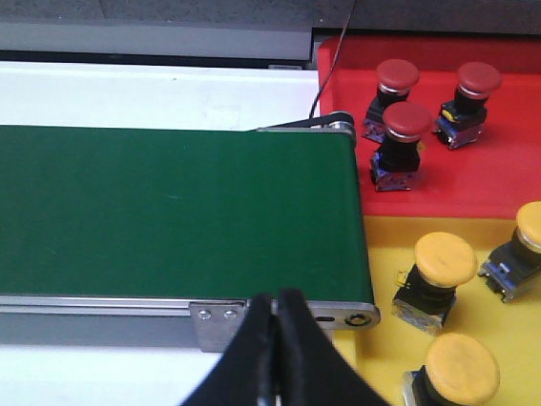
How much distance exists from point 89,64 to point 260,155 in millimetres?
304

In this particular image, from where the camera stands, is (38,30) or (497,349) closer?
(497,349)

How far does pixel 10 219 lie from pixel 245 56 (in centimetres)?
32.5

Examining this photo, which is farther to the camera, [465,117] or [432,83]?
[432,83]

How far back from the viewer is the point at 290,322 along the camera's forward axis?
0.10m

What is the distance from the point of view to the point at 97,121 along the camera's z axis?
1.593 ft

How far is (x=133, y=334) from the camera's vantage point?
0.34 metres

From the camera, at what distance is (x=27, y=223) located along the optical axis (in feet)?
1.04

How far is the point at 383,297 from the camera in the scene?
14.13 inches

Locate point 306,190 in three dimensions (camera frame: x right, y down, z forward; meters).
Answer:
(0.026, -0.009, 0.336)

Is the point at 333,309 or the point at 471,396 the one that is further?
the point at 333,309

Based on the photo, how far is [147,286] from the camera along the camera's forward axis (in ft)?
0.94

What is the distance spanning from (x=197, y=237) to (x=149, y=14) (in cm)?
29.4

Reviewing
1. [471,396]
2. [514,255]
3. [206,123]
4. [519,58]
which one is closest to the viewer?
[471,396]

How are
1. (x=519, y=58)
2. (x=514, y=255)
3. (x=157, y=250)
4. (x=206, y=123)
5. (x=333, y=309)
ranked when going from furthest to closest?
(x=519, y=58) > (x=206, y=123) > (x=514, y=255) > (x=157, y=250) > (x=333, y=309)

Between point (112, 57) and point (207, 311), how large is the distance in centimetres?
38.3

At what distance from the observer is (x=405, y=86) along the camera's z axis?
1.332 feet

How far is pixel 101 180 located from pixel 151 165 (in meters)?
0.04

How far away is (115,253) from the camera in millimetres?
302

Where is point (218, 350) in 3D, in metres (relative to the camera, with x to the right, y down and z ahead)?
(-0.036, 0.103, 0.329)

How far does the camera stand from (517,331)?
0.34 m

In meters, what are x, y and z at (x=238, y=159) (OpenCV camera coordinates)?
(-0.025, -0.033, 0.354)

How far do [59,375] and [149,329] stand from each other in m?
0.06
